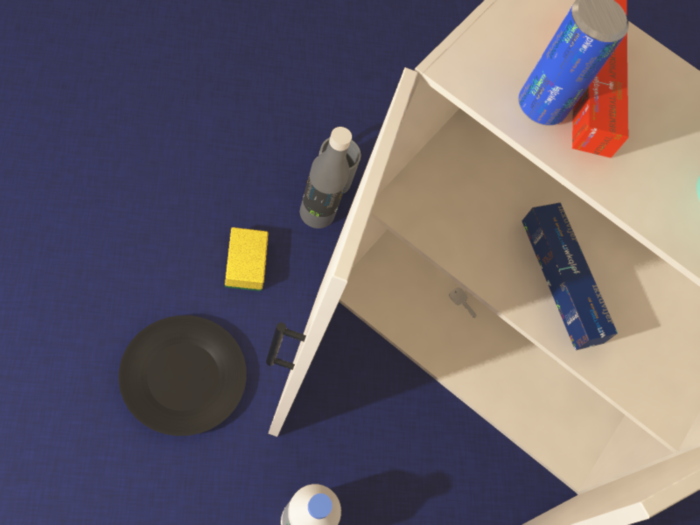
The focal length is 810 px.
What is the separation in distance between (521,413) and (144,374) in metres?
0.582

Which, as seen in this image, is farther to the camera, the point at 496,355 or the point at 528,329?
the point at 496,355

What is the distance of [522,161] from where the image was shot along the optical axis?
114.2 cm

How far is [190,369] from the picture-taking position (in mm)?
1214

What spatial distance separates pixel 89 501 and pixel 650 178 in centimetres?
83.2

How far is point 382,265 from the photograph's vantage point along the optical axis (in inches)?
52.97

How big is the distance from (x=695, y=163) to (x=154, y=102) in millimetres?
919

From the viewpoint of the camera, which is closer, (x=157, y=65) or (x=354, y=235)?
(x=354, y=235)

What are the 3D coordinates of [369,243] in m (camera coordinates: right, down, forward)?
(0.032, -0.030, 1.313)

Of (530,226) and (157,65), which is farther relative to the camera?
(157,65)

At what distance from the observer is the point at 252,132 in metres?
1.420

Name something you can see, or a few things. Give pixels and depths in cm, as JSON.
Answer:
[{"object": "can", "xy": [572, 59], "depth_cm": 72.6}, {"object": "sponge", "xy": [246, 259], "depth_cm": 127.3}, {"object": "box", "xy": [569, 276], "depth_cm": 102.7}, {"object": "bottle", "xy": [326, 181], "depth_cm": 123.4}]

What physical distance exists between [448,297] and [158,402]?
492 mm

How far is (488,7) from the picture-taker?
87.0 centimetres

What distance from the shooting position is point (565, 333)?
103.6 centimetres

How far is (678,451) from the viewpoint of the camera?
3.260ft

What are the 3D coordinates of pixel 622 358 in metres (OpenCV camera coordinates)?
(0.348, 0.122, 1.036)

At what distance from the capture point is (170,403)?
1.187 metres
